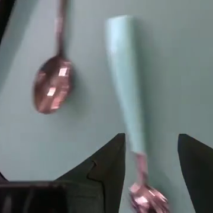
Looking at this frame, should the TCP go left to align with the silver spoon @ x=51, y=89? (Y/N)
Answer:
Y
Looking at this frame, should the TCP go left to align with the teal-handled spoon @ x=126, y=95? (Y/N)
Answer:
Y
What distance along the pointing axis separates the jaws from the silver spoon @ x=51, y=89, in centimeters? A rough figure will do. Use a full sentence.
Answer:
Along where the gripper points, the separation between its tips and the silver spoon @ x=51, y=89 is 10 cm.
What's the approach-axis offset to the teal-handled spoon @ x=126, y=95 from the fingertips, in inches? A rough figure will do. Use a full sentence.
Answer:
The forward distance from the fingertips along the tool axis to the teal-handled spoon @ x=126, y=95 is 3 in.
